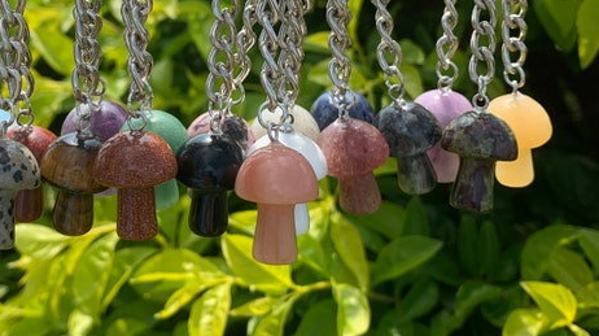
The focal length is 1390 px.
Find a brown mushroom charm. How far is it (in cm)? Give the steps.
Location: (276, 199)
Edge pixels: (275, 264), (276, 143)
Apparent span = √((276 − 275)² + (264 − 143)²) = 121 px
Real span ≈ 2.3 cm
Depth = focal length × real span ÷ apparent span = 1390 × 2.3 ÷ 121 = 26.4 cm
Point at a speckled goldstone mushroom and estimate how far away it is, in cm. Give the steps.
Location: (135, 178)
Edge pixels: (135, 130), (136, 240)
Apparent span = √((136 − 135)² + (240 − 130)²) = 110 px
Real span ≈ 2.1 cm
Depth = focal length × real span ÷ apparent span = 1390 × 2.1 ÷ 110 = 26.5 cm
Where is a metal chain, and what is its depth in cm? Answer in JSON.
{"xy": [138, 31], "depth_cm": 27.2}
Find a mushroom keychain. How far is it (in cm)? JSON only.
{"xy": [481, 123], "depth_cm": 27.8}
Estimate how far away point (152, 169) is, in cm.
26.2
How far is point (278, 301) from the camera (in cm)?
36.4
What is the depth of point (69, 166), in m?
0.272
